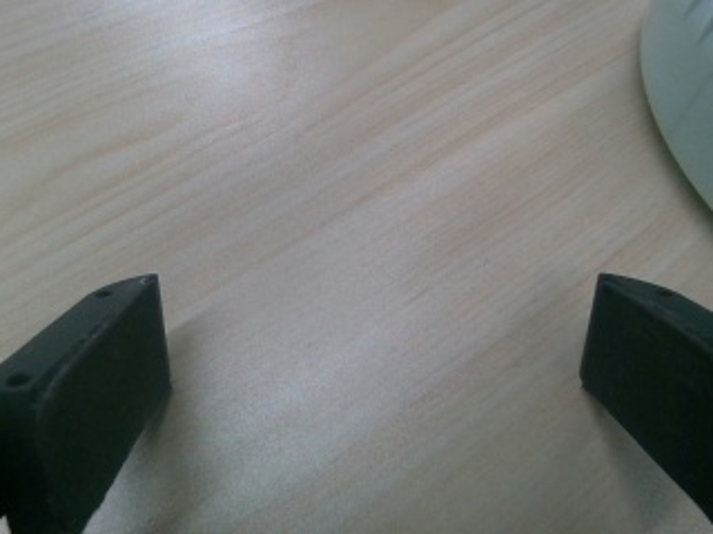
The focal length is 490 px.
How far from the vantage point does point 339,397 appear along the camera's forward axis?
103 mm

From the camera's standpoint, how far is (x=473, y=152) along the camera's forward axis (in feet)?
0.45

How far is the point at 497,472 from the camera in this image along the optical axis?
0.322ft

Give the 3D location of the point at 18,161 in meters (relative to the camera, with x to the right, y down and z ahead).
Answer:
(-0.092, -0.029, 0.126)

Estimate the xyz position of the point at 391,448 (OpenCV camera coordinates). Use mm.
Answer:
(7, 37, 99)

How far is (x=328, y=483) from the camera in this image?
95 mm

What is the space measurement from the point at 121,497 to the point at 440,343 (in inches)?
2.86

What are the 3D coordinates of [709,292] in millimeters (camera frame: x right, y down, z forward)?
(84, 6, 120)

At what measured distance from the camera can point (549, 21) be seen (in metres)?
0.16

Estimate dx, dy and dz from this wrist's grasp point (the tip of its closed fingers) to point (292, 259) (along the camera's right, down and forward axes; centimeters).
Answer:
(-1.8, -0.9, 0.3)

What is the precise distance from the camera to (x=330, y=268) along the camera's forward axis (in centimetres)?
11.7

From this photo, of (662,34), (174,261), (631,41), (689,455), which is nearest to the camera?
(689,455)

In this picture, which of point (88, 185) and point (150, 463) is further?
point (88, 185)

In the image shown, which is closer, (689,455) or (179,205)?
(689,455)

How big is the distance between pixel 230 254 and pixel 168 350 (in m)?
0.03

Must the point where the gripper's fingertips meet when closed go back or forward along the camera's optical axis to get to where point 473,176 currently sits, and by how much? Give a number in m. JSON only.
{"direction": "forward", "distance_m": 0.018}

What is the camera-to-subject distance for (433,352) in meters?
0.11

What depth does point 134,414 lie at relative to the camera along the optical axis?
0.249 ft

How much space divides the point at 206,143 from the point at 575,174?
102mm

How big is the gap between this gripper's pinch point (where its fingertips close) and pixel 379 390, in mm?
21

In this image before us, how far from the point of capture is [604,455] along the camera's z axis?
10.1cm

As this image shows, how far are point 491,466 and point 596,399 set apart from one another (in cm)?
2.8

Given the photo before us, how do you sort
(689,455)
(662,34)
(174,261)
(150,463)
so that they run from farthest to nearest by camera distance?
(662,34)
(174,261)
(150,463)
(689,455)

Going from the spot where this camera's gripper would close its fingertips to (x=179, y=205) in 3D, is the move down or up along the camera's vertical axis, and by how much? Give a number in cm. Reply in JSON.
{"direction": "up", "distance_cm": 2.3}

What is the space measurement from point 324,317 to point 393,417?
2.7cm

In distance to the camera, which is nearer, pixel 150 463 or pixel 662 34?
pixel 150 463

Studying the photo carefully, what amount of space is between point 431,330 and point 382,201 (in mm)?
37
